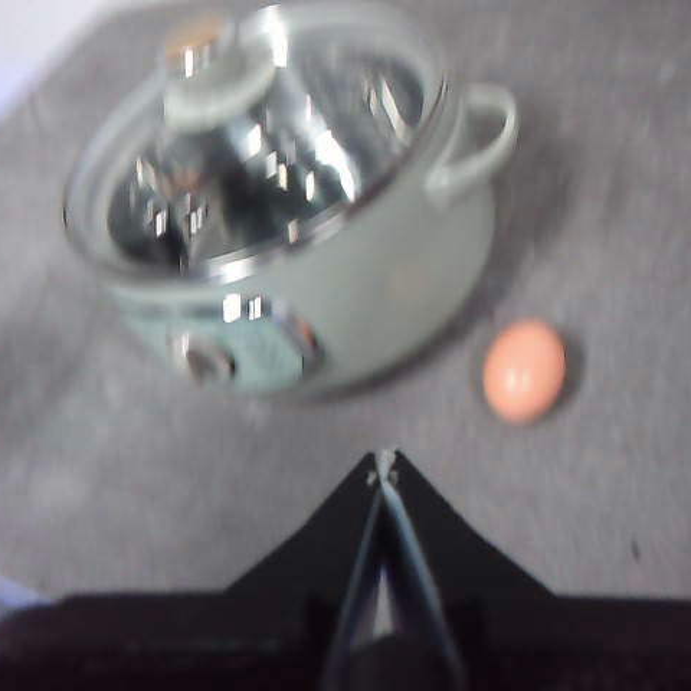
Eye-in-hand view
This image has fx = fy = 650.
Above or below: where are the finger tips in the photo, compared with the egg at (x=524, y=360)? below
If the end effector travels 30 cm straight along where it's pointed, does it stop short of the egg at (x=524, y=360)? no
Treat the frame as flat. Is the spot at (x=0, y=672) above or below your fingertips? below
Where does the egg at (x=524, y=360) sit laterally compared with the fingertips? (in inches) 3 in right
